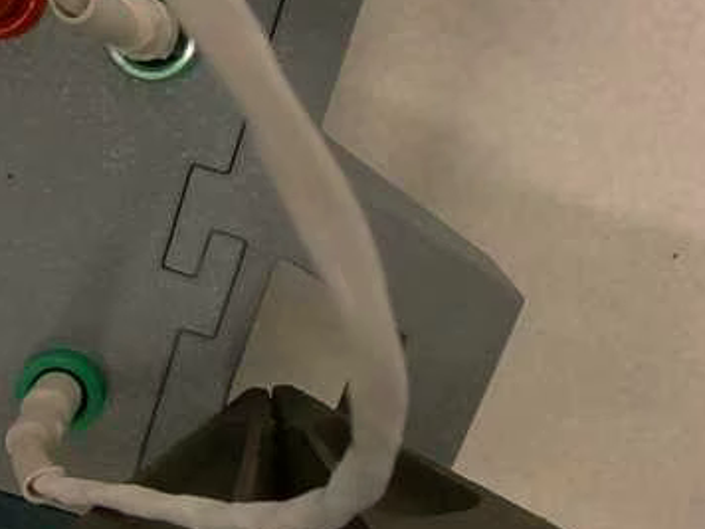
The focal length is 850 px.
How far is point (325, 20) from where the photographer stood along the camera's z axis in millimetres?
113

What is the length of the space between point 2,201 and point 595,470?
17.5cm

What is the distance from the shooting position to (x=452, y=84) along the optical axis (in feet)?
0.66

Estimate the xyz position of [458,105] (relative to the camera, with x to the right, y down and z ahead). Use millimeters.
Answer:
(24, -37, 202)

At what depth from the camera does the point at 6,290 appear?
12.0 cm

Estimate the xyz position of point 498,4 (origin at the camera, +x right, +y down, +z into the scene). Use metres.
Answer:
(0.031, -0.058, 0.196)

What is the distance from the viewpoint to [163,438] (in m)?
0.13

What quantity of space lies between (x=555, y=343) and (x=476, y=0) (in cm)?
8.6

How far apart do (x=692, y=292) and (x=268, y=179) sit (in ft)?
0.46

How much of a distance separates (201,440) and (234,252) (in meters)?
0.03

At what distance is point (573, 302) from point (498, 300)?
9.7 cm

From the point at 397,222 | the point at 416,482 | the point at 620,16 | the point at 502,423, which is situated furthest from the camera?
the point at 502,423

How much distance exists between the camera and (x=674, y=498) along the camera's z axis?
0.24m

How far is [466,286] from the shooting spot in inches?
4.98

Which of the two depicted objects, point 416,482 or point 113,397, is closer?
point 416,482

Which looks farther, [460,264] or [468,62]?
[468,62]

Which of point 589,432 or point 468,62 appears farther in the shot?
point 589,432

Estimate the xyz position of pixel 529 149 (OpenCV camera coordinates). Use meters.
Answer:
(0.040, -0.027, 0.206)

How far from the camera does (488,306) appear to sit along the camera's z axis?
0.13 metres

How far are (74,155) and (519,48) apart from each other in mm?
119

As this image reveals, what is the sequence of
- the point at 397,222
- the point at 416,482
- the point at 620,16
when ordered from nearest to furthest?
the point at 416,482, the point at 397,222, the point at 620,16

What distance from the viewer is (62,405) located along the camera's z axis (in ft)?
0.39

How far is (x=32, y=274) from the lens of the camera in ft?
0.39
